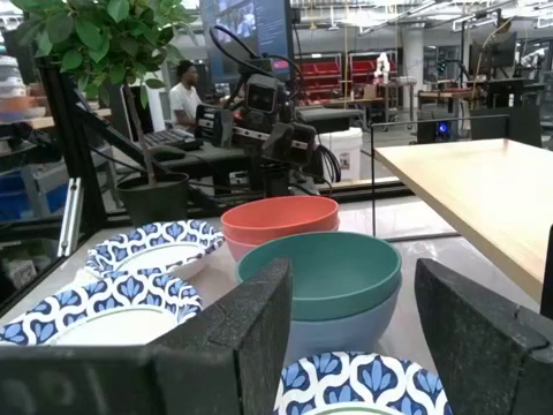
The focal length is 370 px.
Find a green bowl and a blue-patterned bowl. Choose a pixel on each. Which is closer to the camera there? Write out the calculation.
Green bowl: at (345, 263), depth ≈ 40.1 cm
Blue-patterned bowl: at (168, 247), depth ≈ 56.2 cm
Comparison: 40.1 < 56.2
Answer: green bowl
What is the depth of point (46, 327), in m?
0.371
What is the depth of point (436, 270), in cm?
9.2
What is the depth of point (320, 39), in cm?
347.4
